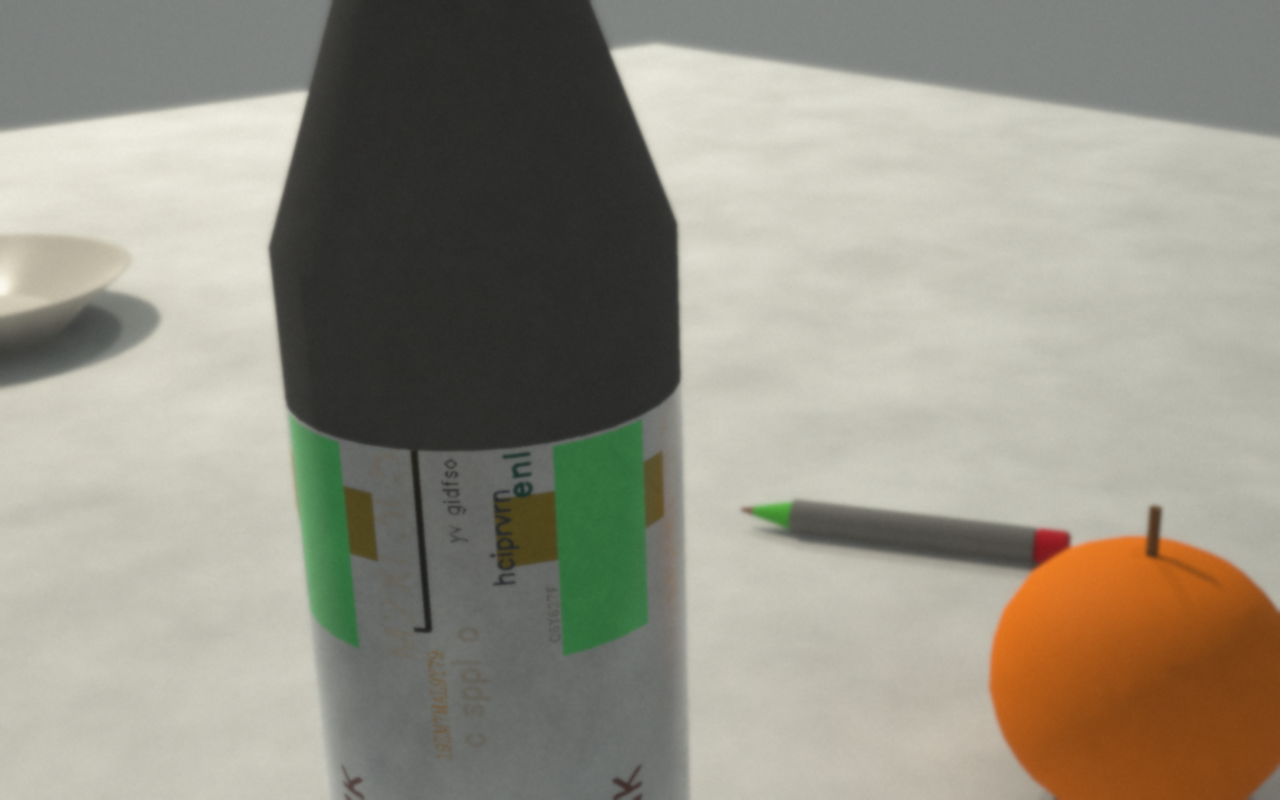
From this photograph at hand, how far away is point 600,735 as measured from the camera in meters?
0.240

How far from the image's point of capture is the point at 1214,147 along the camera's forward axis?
94.3 centimetres

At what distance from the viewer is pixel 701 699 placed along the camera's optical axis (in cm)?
37.9

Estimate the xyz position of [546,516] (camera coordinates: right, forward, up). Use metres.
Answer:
(-0.013, 0.225, -0.016)

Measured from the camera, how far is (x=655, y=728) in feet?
0.817

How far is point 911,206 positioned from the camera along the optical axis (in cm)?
82.9

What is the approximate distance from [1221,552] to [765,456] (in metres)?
0.142

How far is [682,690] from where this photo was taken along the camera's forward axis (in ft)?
0.844

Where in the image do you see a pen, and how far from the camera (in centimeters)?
(916, 530), 44.7 centimeters

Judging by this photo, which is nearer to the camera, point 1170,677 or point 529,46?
point 529,46

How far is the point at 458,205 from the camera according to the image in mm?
212

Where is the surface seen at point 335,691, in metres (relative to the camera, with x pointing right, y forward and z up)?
(-0.046, 0.245, -0.044)

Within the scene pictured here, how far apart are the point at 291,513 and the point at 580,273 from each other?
0.958ft

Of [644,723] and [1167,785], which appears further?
[1167,785]

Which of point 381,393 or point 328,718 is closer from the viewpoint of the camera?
point 381,393

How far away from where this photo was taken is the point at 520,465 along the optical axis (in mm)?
221

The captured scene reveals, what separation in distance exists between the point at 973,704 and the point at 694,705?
0.064 metres

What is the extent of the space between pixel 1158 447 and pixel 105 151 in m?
0.739
